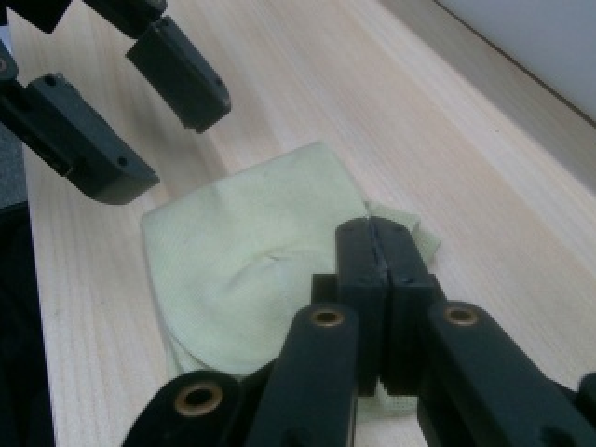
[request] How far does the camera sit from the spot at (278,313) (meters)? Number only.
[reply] 0.125
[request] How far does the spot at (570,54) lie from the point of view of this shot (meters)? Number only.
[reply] 0.175
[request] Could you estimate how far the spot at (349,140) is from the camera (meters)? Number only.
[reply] 0.190
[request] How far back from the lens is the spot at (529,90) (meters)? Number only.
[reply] 0.201
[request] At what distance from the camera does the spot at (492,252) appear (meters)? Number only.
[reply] 0.154
